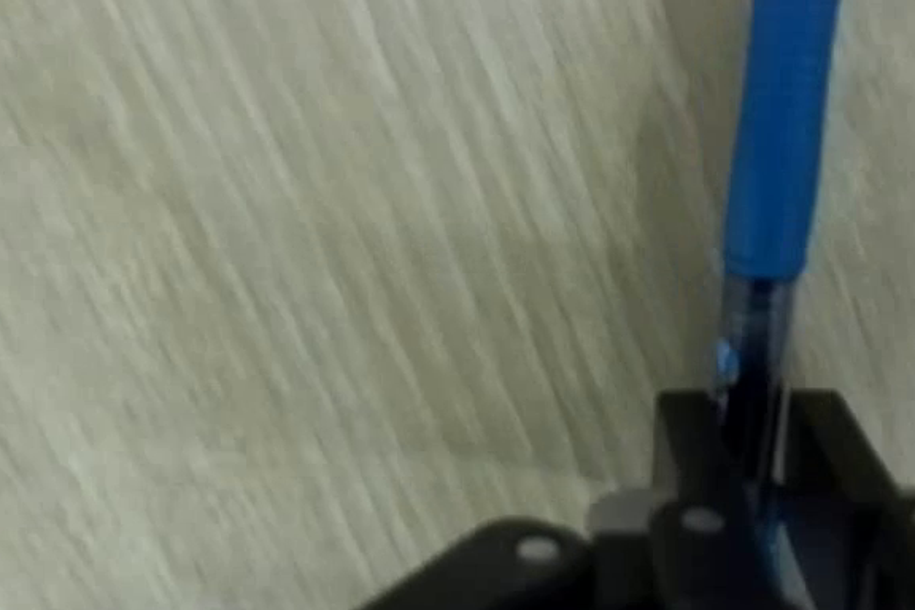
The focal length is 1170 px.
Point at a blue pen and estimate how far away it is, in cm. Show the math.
Pixel: (776, 159)
Opposite edges: (732, 172), (817, 183)
Size in the image = sqrt((817 - 732)^2 + (183 - 172)^2) = 86 px
Actual size ≈ 1.1 cm
Distance from the camera = focal length * actual size / size in the image = 1170 * 1.1 / 86 = 15.0 cm
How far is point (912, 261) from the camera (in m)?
0.165
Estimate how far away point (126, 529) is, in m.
0.181
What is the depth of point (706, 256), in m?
0.164
